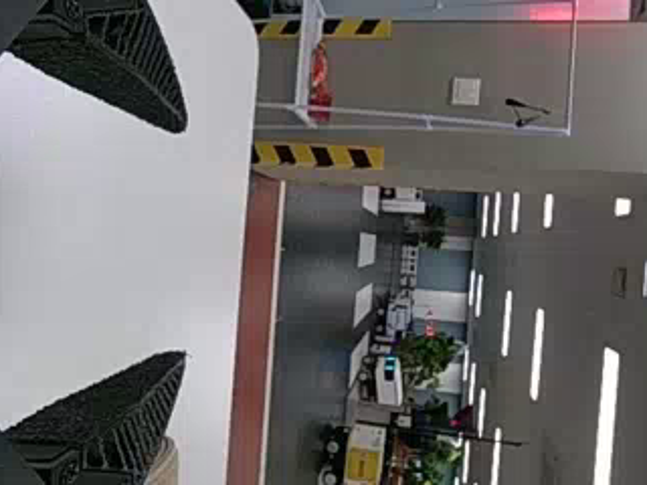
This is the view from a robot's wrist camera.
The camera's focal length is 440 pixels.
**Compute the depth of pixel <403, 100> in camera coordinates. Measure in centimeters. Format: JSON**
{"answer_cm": 205.3}

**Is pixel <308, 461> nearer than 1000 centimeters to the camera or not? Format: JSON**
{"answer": true}

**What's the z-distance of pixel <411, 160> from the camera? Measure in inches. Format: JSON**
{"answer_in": 80.9}

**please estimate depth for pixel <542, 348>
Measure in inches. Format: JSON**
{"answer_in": 231.0}

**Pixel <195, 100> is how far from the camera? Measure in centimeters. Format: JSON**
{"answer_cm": 44.0}

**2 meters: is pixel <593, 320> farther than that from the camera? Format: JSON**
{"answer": true}

